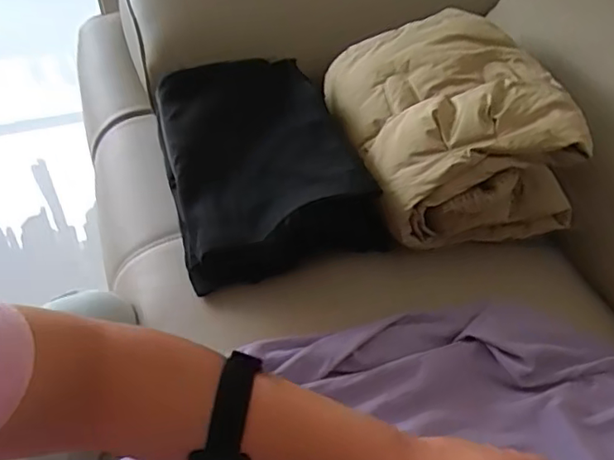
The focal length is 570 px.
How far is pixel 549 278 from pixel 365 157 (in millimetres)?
266

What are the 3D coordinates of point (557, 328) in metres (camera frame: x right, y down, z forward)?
(0.255, 0.101, 0.583)

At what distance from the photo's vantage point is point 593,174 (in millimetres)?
638

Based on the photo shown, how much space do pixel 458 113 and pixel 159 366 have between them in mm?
417

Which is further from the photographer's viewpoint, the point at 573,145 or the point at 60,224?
the point at 60,224

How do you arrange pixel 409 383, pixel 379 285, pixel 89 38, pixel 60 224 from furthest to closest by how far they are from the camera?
pixel 60 224 > pixel 89 38 > pixel 379 285 > pixel 409 383

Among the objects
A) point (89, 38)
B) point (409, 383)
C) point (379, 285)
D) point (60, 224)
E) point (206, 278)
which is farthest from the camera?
point (60, 224)

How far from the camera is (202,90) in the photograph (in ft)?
2.229

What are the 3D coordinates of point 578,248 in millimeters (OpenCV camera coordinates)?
(322, 22, 680)

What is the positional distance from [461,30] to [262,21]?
20.35 inches

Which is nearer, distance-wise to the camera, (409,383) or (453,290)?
(409,383)

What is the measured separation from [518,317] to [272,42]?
0.855 m

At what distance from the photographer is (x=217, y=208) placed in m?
0.590

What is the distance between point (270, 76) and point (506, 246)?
0.346m

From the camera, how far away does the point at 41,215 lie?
2454mm

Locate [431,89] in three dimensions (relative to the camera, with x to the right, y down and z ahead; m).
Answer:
(0.146, -0.164, 0.670)

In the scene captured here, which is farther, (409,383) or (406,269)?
(406,269)

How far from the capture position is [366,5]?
3.582 ft

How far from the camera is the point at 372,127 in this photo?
667 millimetres

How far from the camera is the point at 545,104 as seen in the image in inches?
23.90

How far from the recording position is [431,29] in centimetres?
71.8

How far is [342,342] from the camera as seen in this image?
0.534 meters

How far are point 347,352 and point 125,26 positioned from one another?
58.9cm
